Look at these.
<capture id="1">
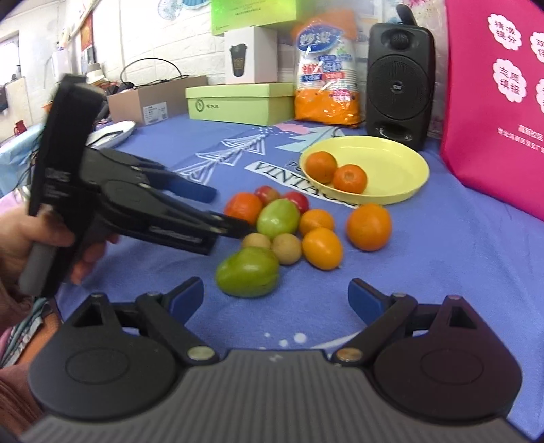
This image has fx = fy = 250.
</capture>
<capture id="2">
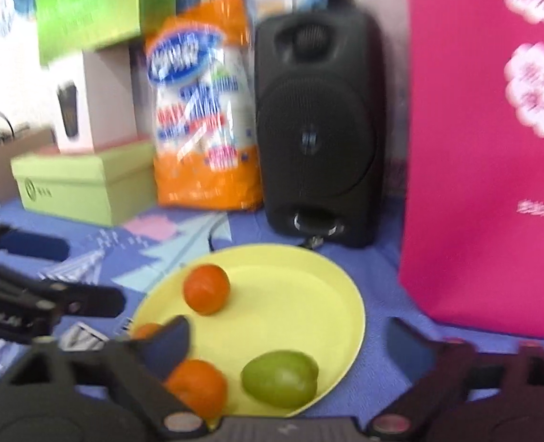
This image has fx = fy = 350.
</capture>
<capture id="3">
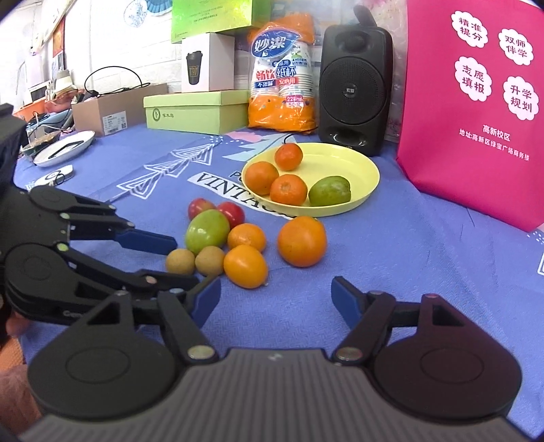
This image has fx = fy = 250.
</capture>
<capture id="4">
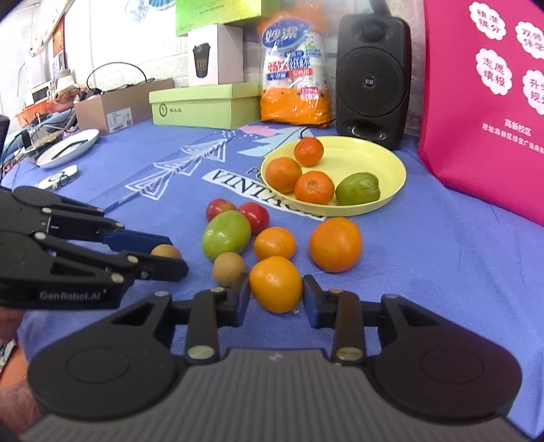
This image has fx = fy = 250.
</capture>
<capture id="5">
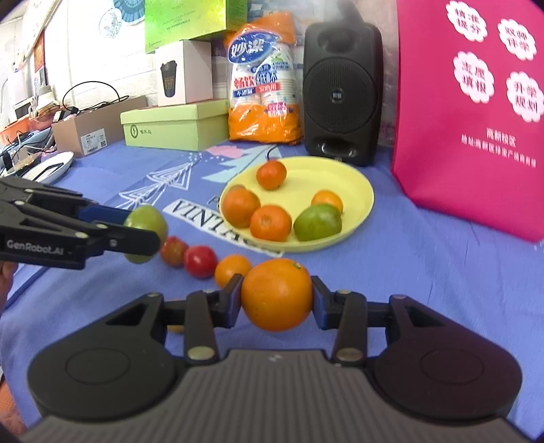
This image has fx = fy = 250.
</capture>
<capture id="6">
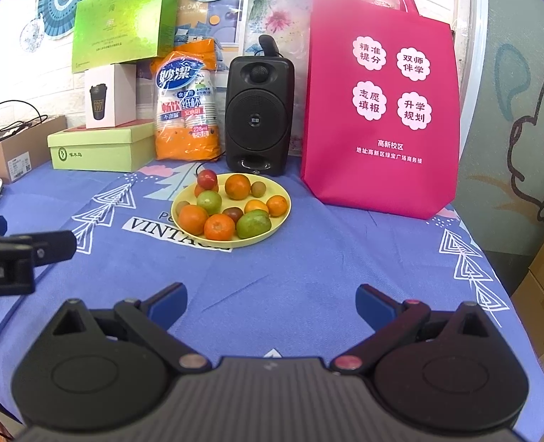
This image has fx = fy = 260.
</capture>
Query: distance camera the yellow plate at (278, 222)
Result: About 38.6 cm.
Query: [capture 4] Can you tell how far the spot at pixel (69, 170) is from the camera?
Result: About 37.6 cm.
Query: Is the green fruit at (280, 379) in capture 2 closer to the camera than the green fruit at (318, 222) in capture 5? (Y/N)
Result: Y.
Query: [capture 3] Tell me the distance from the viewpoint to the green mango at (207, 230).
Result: About 21.7 cm.
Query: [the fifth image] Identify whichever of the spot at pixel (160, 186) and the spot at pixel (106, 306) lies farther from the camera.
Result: The spot at pixel (160, 186).
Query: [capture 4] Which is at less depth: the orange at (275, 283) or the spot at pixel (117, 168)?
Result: The orange at (275, 283).
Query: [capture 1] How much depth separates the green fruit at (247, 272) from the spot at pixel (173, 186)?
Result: About 6.1 cm.
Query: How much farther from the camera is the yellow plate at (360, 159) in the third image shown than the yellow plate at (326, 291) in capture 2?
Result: 6.4 cm.
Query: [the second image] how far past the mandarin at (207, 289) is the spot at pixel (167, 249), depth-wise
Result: About 10.4 cm.
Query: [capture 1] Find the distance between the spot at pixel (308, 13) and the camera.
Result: About 43.1 cm.
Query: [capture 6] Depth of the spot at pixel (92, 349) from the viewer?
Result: About 5.1 cm.
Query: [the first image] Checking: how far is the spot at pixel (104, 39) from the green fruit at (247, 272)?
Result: About 169.3 cm.
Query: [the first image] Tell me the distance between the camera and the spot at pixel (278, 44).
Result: About 55.5 cm.
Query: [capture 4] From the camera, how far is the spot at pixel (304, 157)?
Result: About 33.3 cm.
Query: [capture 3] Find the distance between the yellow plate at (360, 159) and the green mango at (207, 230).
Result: About 25.4 cm.
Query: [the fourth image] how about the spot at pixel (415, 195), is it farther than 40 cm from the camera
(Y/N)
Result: N.
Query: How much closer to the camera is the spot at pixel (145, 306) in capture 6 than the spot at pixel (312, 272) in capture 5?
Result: 13.5 cm.
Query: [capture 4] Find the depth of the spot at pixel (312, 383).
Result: About 4.6 cm.
